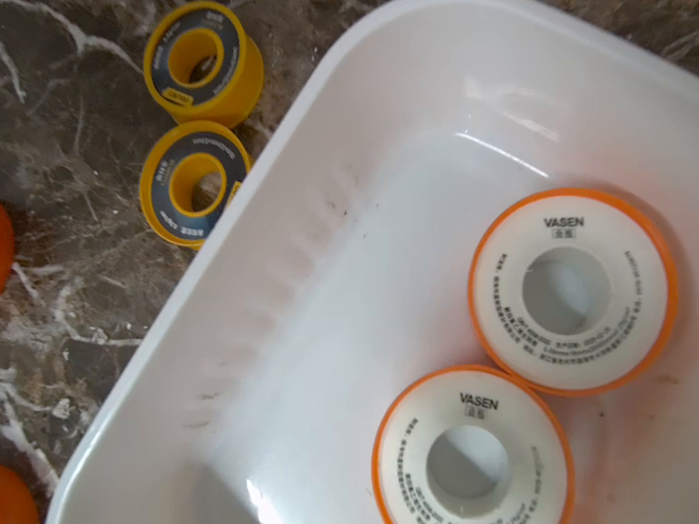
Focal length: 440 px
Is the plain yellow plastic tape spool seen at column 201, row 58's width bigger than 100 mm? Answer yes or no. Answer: no
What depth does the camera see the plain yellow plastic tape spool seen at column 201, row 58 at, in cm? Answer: Roughly 22.6 cm.
